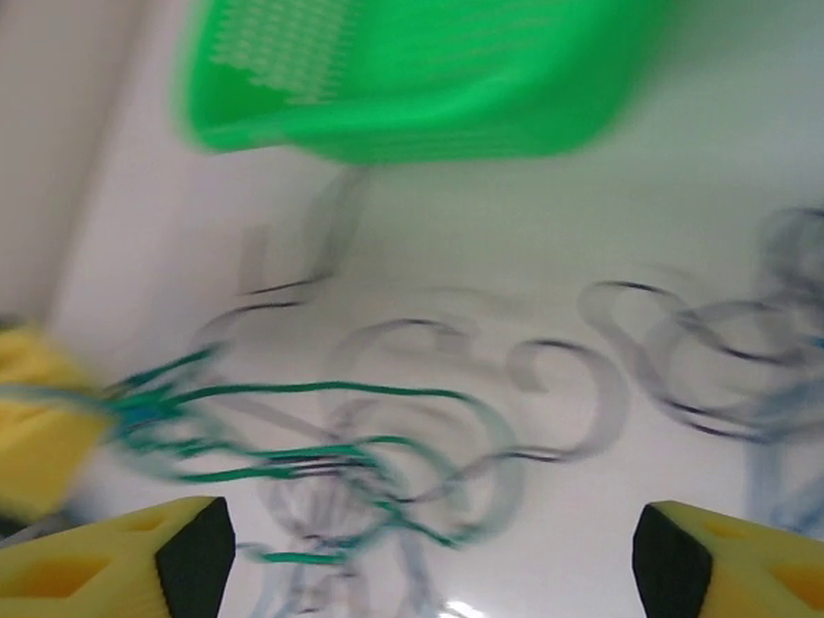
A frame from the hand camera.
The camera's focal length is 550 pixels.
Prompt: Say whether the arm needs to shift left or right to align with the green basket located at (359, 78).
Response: left

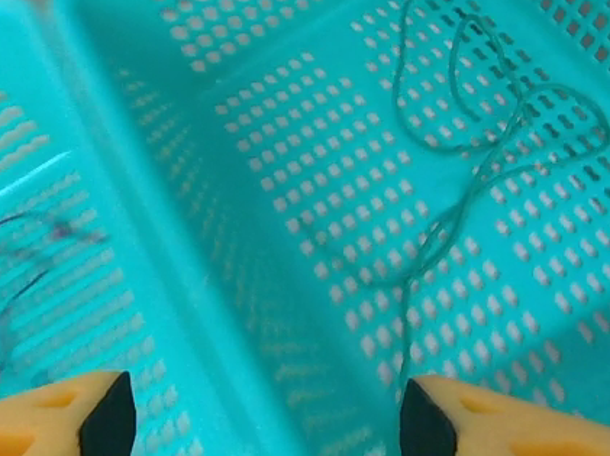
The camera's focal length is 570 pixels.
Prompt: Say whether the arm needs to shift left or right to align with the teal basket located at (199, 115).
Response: left

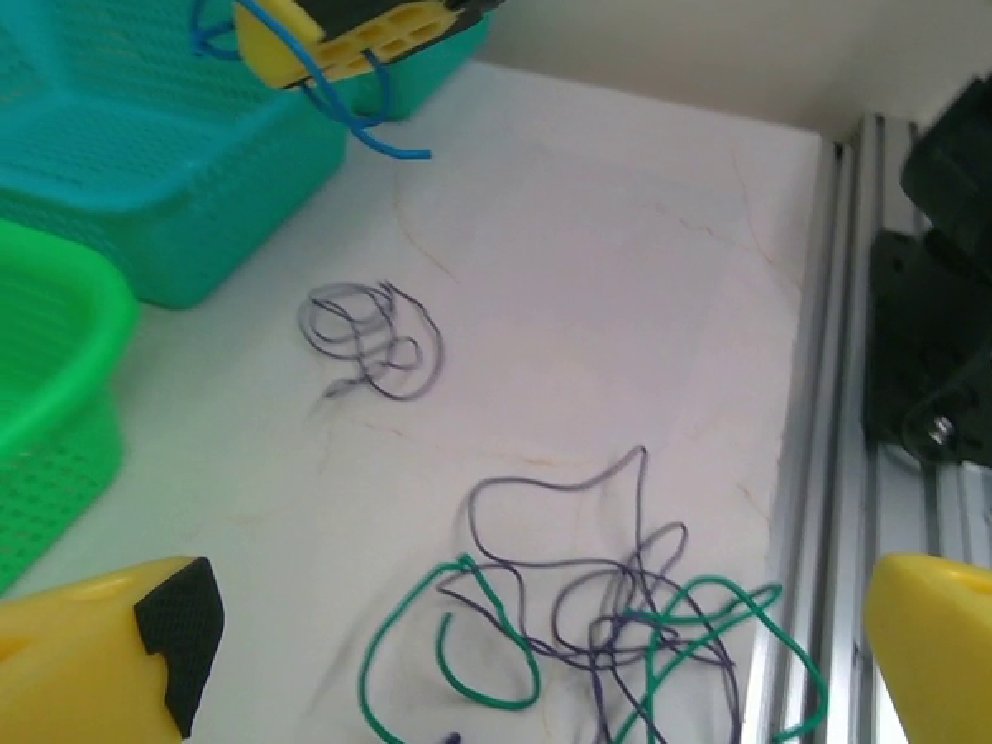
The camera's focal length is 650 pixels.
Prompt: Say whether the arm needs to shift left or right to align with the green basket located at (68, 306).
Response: left

